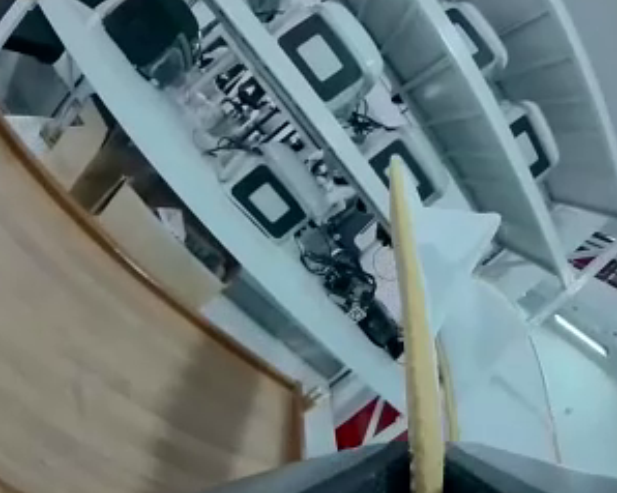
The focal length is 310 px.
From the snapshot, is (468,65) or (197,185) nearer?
(468,65)

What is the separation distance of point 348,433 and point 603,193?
1629 mm

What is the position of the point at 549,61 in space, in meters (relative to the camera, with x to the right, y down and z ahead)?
(0.814, -0.736, 0.863)

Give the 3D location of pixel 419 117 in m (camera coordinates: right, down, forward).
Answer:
(0.469, -0.606, 1.340)

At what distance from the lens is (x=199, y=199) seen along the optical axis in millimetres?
898

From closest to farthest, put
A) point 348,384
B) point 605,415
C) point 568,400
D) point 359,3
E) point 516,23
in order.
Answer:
point 516,23 < point 359,3 < point 348,384 < point 605,415 < point 568,400

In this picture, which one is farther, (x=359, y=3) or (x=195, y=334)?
(x=359, y=3)

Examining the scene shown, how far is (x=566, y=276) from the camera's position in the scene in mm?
916

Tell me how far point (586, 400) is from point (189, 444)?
5.03 metres

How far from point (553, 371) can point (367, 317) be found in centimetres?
437.7

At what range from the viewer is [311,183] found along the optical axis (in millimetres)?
1076

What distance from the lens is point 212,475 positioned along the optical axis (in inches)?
10.20

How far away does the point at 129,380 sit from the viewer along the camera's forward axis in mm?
281

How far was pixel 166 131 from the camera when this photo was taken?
97.9 centimetres

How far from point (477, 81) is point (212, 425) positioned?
3.185 feet

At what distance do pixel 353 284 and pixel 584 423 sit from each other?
4270 millimetres

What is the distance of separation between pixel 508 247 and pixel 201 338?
149.8cm

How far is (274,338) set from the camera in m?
1.61

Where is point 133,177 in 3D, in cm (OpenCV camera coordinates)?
(-52.9, -21.1, 96.0)

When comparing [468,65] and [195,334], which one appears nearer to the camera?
[195,334]

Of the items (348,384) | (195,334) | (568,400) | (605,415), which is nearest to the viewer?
(195,334)

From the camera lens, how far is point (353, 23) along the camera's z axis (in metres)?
0.84

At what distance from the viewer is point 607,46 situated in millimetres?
1107
